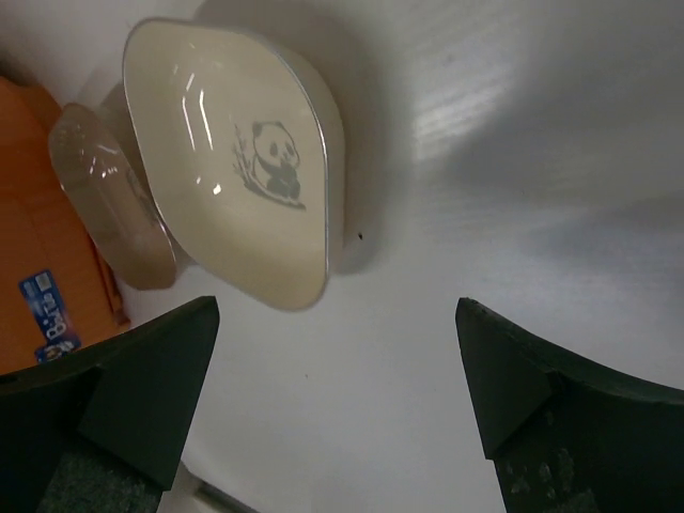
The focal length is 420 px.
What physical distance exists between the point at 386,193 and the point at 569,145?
0.265ft

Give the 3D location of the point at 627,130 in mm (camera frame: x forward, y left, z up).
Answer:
(130, -87, 39)

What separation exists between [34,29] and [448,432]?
42.8cm

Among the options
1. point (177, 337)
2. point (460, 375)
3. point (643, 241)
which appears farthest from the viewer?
point (460, 375)

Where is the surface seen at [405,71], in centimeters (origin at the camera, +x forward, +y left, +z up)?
(16.4, -2.1, 7.2)

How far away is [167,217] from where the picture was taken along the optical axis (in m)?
0.27

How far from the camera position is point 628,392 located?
0.07 m

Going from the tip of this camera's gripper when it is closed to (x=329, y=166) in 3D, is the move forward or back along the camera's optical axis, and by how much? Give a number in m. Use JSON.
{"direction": "forward", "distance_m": 0.019}

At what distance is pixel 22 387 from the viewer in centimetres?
6.9

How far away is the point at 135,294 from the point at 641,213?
482 millimetres

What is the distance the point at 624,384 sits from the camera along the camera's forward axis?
7.5 centimetres

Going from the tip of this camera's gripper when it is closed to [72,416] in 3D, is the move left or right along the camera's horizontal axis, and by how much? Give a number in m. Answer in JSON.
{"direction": "left", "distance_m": 0.043}

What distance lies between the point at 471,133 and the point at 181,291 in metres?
0.32

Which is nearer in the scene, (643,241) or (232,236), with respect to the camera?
(643,241)

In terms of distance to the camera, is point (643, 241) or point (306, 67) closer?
point (643, 241)

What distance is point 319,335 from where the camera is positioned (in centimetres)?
28.7

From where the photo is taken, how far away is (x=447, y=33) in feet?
0.49

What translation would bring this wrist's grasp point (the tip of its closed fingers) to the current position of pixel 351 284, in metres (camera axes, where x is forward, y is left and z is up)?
(0.095, -0.006, 0.001)

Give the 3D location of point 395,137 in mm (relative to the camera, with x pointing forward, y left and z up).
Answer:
(181, -19, 50)

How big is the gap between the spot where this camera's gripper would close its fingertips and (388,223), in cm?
7.0

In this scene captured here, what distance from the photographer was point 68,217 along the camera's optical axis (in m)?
0.40

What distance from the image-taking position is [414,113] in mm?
171

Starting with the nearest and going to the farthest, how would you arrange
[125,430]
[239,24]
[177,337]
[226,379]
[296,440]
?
1. [125,430]
2. [177,337]
3. [239,24]
4. [296,440]
5. [226,379]

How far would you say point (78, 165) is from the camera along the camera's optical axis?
1.141 feet

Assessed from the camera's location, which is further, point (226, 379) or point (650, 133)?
point (226, 379)

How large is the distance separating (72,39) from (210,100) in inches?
6.06

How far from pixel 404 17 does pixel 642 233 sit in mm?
114
